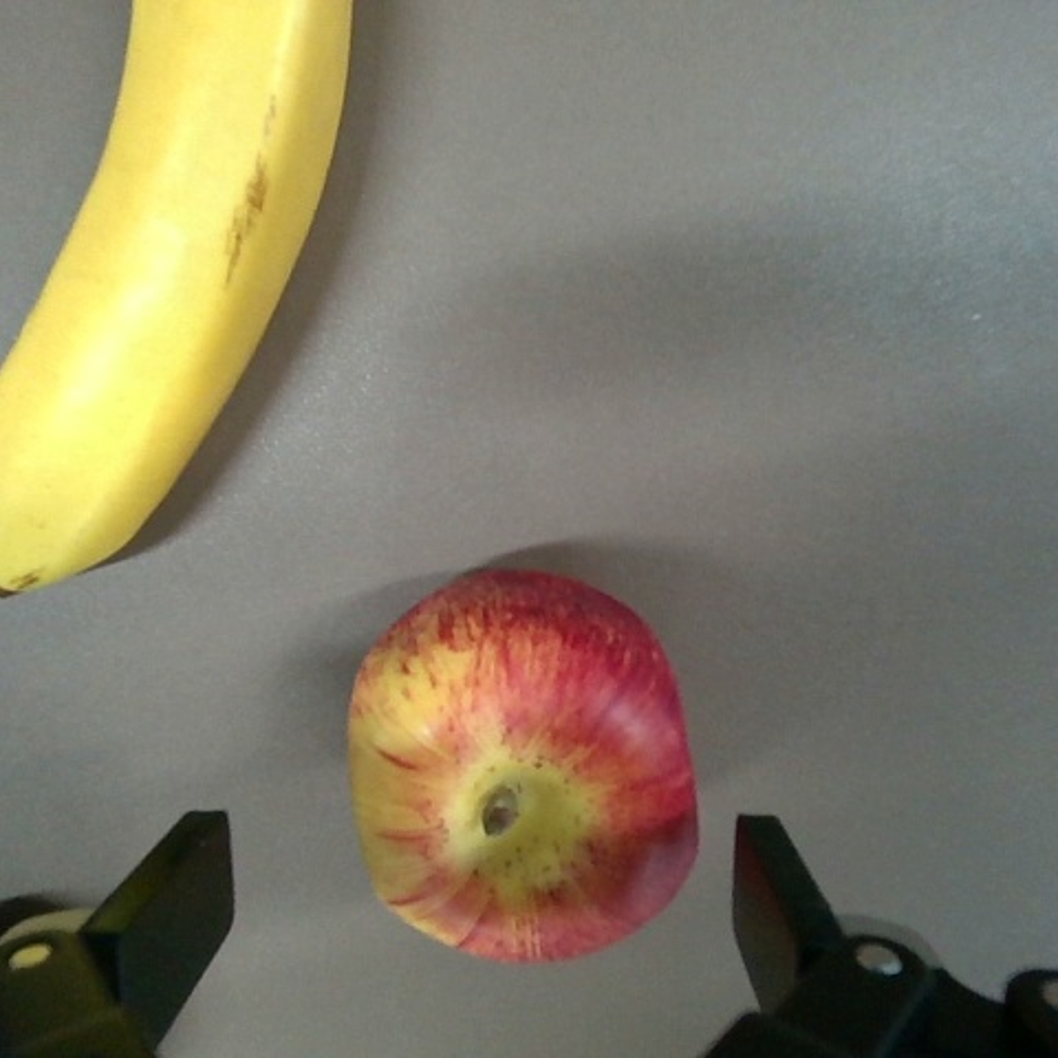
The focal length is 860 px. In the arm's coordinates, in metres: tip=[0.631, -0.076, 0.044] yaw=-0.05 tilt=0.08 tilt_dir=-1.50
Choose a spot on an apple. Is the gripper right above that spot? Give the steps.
Apple: at (523, 763)
Where the gripper would land: (482, 861)
Gap right in the image ≈ 0.009 m
Gap up in the image ≈ 0.025 m
Image right, in the arm's axes = (cos(yaw), sin(yaw)) = (cos(-0.05), sin(-0.05)) = (0.999, -0.050)
Image up, in the arm's axes = (-sin(yaw), cos(yaw)) = (0.050, 0.999)
Move = gap right × image right + gap up × image up = 0.009 × (0.999, -0.050) + 0.025 × (0.050, 0.999) = (0.010, 0.025) m
Goal = tip + move = (0.631, -0.076) + (0.010, 0.025) = (0.641, -0.051) m
Length of the move = √(0.010² + 0.025²) = 0.027 m
Lined up (within 0.02 m)? 0.027 ≥ 0.02, so no
